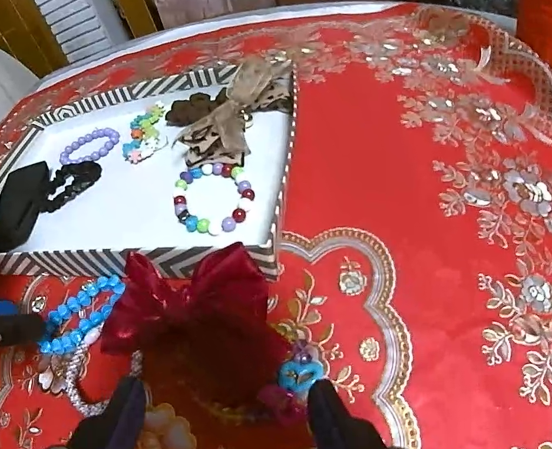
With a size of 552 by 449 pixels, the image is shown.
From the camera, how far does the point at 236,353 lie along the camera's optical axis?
173 mm

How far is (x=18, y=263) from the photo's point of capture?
8.95 inches

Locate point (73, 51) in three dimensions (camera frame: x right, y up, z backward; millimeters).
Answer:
(-679, 663, -1046)

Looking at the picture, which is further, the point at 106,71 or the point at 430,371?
the point at 106,71

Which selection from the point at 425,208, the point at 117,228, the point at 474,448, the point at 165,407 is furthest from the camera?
the point at 117,228

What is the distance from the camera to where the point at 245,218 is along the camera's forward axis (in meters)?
0.25

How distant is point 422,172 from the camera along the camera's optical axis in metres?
0.26

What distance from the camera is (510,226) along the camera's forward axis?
8.51 inches

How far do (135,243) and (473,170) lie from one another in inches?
10.46

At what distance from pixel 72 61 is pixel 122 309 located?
1.27 meters

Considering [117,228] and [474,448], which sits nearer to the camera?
[474,448]

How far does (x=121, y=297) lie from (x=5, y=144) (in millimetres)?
454

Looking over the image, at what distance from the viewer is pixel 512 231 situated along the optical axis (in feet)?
0.70

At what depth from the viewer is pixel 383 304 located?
7.61 inches

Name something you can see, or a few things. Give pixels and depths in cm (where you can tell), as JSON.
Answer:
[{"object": "blue heart charm", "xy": [301, 373], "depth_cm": 17.2}, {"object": "red bow", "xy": [198, 303], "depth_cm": 17.8}, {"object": "red floral cloth", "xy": [475, 244], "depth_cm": 21.1}, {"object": "blue bead bracelet", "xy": [81, 312]}, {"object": "striped-rim white tray", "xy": [51, 263], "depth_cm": 22.2}]

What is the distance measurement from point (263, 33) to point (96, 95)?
10.42 inches

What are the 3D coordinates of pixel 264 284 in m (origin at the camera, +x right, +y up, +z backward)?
(-0.006, -0.031, -0.182)

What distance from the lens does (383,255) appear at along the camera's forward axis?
8.46 inches
